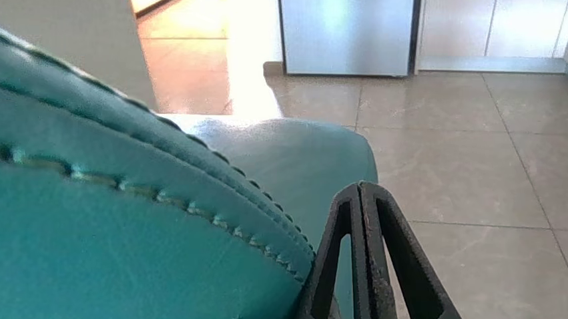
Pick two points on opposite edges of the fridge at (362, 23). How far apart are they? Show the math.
Physical size: about 65.3 cm
Endpoints: (281, 23), (416, 23)
Size in the image = 416 - 281 = 135 px
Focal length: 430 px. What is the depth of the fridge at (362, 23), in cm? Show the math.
Depth = focal length * physical size / size in the image = 430 * 65.3 / 135 = 208.0 cm
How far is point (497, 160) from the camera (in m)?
1.561
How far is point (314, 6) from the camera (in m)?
2.021
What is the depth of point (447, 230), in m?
1.275
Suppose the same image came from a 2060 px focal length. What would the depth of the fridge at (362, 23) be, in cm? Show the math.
Depth = focal length * physical size / size in the image = 2060 * 65.3 / 135 = 996.4 cm
